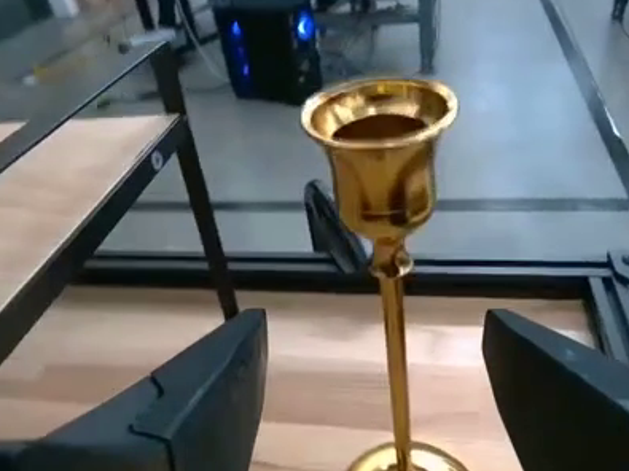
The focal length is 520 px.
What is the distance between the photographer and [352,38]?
10.163 feet

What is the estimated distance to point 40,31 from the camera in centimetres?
456.9

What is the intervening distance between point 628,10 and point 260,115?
235.3cm

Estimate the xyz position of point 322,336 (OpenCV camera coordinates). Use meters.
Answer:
(0.005, 0.061, 0.312)

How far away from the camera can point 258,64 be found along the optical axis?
272.1 cm

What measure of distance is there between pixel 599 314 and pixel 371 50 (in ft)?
10.097

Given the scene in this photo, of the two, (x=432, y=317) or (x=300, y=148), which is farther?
(x=300, y=148)

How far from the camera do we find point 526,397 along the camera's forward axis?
0.280 feet

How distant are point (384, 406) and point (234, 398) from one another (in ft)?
0.662

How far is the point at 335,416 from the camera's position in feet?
0.874

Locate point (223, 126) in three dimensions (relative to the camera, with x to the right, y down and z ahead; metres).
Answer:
(-0.459, -0.556, 2.661)

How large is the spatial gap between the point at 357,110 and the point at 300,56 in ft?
8.693

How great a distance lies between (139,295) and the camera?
1.226ft

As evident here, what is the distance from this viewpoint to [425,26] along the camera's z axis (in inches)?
109.20

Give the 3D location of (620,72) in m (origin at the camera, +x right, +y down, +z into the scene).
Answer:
(1.535, -0.819, 2.511)

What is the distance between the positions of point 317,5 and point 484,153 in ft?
4.618

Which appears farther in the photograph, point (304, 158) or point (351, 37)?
point (351, 37)

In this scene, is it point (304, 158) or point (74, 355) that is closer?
point (74, 355)

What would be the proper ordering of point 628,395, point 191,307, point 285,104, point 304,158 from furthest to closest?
point 285,104 > point 304,158 > point 191,307 > point 628,395

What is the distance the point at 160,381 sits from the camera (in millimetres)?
73

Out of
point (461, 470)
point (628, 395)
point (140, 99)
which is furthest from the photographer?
point (140, 99)

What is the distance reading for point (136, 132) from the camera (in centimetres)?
23.6

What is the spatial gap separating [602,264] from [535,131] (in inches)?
82.07
